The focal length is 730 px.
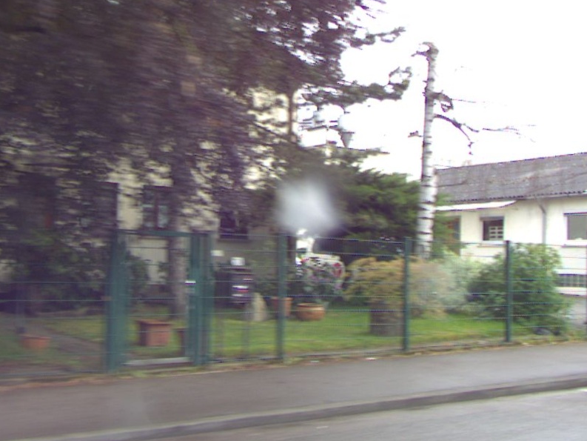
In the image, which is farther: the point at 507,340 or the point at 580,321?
the point at 580,321

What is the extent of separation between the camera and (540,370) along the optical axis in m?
10.5

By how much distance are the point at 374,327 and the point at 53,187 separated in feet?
23.6

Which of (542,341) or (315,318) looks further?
(315,318)

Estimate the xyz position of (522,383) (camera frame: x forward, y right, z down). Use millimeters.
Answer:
(9903, 2847, 2000)

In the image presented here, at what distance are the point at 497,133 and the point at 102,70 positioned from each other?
10.4 m

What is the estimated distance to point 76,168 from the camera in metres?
8.54

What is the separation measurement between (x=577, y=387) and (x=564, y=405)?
1491 mm

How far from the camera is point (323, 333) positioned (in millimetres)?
11872

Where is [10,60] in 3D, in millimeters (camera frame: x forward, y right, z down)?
(6952, -2814, -1545)

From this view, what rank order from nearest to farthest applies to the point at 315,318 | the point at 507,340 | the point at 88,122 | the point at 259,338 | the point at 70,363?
the point at 88,122
the point at 70,363
the point at 259,338
the point at 507,340
the point at 315,318

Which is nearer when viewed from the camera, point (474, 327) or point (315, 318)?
point (474, 327)

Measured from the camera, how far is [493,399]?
28.2 ft

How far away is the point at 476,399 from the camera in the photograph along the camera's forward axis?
8.63 metres

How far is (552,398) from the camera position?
8840 mm

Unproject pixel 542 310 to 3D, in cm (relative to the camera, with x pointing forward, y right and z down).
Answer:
(1508, 467, 168)

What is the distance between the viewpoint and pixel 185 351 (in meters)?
9.29

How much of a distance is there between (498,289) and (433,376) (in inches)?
260

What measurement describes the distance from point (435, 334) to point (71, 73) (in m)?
8.16

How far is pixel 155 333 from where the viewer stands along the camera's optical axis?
426 inches

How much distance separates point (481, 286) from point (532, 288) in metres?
1.05

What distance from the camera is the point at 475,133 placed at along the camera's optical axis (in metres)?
15.5

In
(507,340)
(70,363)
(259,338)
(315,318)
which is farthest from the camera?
(315,318)
